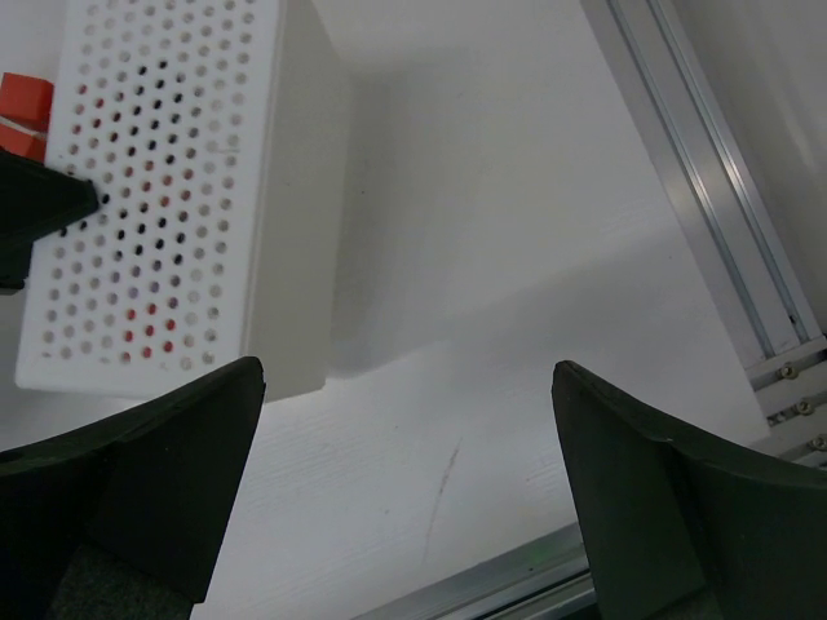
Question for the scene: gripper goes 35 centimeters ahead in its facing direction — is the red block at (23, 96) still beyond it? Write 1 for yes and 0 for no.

0

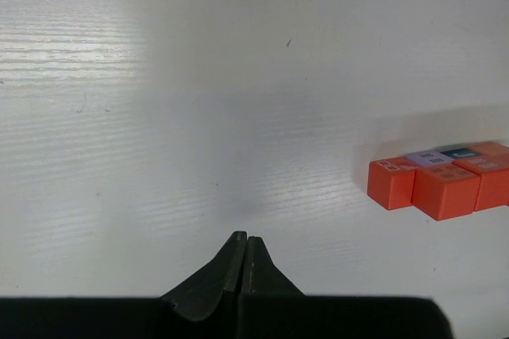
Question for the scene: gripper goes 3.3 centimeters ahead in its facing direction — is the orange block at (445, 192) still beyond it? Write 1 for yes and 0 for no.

1

